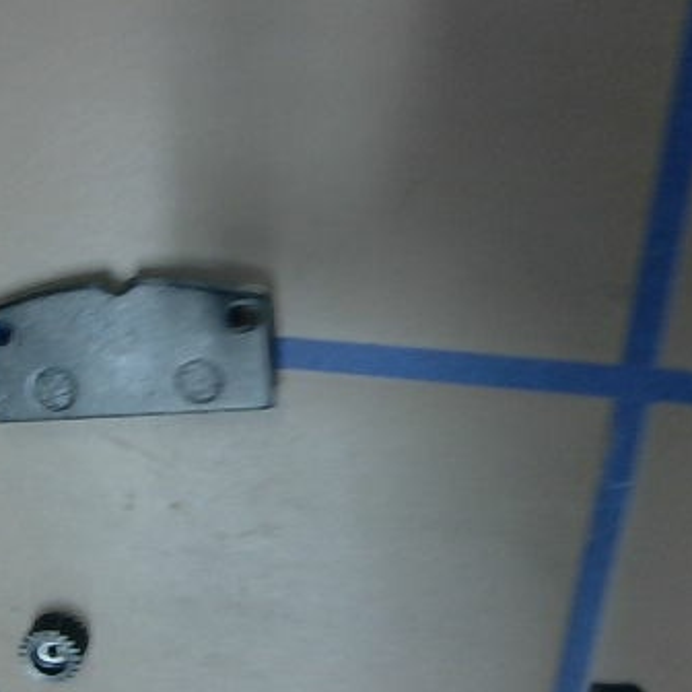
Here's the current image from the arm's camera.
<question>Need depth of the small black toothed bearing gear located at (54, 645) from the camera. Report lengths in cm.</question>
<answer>32.1 cm</answer>
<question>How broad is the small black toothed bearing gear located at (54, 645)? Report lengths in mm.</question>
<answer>20 mm</answer>
